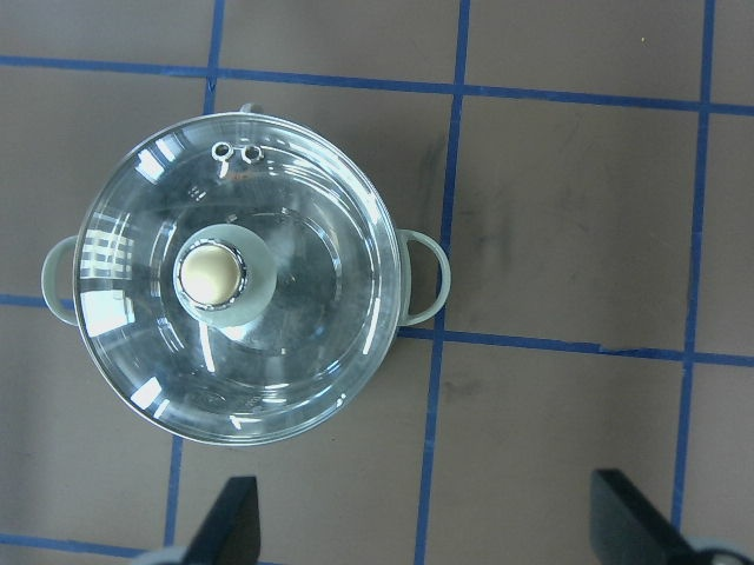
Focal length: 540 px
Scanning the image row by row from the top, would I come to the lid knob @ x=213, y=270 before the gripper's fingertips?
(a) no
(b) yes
(b) yes
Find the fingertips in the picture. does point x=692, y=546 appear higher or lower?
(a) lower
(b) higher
(a) lower
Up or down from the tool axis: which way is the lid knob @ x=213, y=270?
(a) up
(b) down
(a) up
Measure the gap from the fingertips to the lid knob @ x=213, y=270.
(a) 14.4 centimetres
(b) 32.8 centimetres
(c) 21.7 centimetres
(c) 21.7 centimetres
